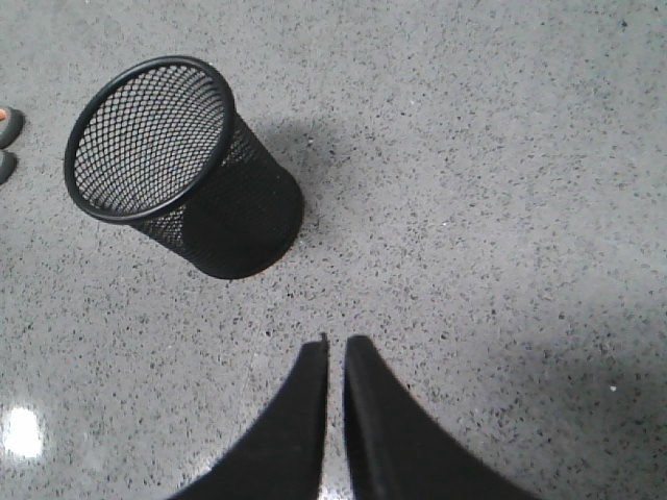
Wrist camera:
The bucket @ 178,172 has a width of 8 cm.
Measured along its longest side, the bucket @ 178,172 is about 13 cm.
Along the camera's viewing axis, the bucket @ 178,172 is 31 cm out.
